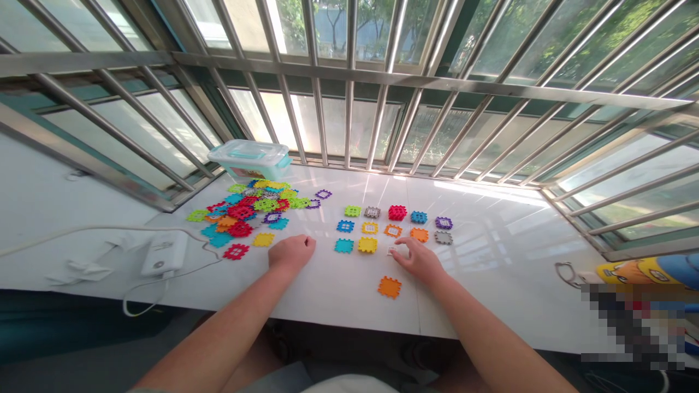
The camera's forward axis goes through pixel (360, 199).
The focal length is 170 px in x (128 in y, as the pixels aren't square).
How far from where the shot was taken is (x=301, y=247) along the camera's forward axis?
453mm

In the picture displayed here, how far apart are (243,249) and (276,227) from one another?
0.111 meters

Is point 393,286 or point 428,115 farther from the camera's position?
point 428,115

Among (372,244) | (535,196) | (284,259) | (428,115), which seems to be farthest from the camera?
(535,196)

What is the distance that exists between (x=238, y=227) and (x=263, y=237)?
0.087m

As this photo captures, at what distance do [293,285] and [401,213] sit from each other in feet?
1.297

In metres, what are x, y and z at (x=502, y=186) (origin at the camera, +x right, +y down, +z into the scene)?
(0.679, -0.080, 0.808)

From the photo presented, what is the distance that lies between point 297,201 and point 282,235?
0.167m

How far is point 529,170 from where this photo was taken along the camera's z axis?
76.6 cm

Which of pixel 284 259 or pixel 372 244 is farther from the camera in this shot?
pixel 372 244

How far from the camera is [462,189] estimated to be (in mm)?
801

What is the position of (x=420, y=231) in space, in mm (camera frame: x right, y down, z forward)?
(194, 135, 546)

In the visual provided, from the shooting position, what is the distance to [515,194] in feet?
2.682

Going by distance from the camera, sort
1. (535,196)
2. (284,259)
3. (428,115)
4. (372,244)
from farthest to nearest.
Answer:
(535,196)
(428,115)
(372,244)
(284,259)

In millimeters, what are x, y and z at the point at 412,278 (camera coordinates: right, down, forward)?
(137, 276, 445)

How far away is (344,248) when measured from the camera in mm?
493

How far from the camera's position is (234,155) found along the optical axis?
0.615m

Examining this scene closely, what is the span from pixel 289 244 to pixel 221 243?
0.722 feet

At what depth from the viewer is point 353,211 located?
1.928ft

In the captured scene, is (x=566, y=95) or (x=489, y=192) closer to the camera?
(x=566, y=95)

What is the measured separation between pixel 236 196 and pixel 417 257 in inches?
25.21

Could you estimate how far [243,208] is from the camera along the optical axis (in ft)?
1.807

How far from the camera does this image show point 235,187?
2.138 feet
